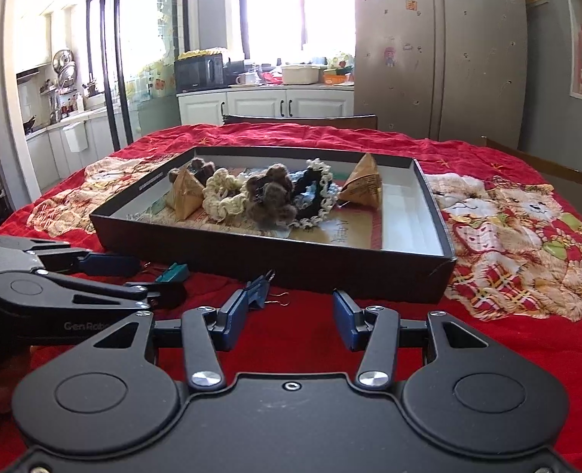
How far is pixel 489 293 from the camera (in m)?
0.181

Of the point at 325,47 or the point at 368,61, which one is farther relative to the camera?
the point at 325,47

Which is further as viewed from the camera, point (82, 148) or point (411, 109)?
point (82, 148)

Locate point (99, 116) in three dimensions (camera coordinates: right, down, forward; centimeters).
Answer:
(-174.7, -107.4, 199.0)

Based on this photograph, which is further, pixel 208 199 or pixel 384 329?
pixel 208 199

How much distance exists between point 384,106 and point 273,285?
1316mm

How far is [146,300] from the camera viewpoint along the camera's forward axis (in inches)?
6.18

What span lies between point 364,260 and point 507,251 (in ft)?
0.572

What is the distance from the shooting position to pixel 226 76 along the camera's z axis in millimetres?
1793

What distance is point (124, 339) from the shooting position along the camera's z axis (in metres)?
0.073

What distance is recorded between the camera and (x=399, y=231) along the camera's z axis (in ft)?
0.835

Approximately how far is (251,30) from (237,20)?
6.16 inches

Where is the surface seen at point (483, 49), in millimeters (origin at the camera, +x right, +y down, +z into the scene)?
(919, -874, 897)

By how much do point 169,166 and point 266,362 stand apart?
0.987 ft

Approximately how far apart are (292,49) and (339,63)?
0.521m

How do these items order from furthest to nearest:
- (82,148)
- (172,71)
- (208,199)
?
(82,148) → (172,71) → (208,199)

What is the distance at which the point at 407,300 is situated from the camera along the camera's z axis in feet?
0.609

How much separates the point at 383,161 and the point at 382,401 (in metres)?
0.338

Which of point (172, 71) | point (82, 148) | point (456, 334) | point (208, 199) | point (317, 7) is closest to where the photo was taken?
point (456, 334)

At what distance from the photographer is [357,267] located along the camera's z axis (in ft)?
0.592

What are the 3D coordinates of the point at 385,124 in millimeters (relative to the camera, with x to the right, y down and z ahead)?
(468, -551, 1282)

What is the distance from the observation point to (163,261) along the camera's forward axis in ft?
0.754

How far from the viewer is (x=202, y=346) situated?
0.230ft
